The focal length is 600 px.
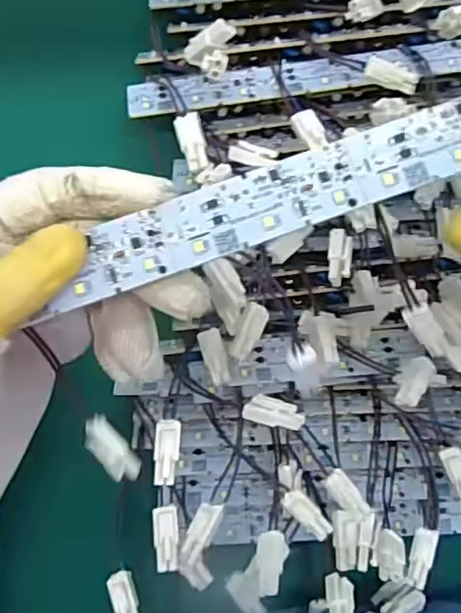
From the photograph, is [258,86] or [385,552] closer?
[385,552]

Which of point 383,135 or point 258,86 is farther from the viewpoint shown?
point 258,86

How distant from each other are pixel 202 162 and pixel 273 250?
0.181 feet

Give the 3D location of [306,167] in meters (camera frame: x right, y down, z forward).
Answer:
(0.025, -0.046, 0.192)

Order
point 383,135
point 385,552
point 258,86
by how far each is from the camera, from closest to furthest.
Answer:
point 383,135
point 385,552
point 258,86

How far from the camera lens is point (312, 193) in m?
0.191

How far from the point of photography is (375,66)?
0.258 m

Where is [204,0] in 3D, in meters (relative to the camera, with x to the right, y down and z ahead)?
(-0.013, -0.158, 0.299)

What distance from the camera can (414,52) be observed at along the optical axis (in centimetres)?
29.4

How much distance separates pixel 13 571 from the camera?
351 mm

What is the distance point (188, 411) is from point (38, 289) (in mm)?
144

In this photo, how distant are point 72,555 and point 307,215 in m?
0.262

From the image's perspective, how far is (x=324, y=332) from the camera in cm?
27.0

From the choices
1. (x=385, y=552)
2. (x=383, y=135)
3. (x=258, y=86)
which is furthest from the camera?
(x=258, y=86)

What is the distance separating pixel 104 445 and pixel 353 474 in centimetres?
13.8

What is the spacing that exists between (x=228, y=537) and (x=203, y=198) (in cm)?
19.6

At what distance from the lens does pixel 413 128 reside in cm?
19.0

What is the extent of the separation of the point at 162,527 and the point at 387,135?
0.613ft

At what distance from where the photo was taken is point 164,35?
0.297 meters

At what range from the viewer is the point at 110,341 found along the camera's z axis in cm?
21.3

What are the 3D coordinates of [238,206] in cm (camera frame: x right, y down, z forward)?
(0.3, -3.3, 19.3)

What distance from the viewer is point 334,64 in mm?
295
